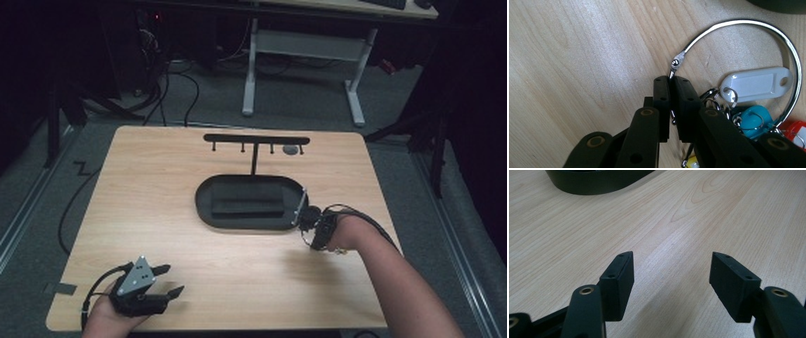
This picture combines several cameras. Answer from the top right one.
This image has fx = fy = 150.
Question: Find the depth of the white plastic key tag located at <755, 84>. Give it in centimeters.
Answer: 10.0 cm

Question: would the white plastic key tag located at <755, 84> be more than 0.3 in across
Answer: Yes

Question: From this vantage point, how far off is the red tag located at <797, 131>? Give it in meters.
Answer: 0.107 m

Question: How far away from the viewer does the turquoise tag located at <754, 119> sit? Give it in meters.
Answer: 0.099 m

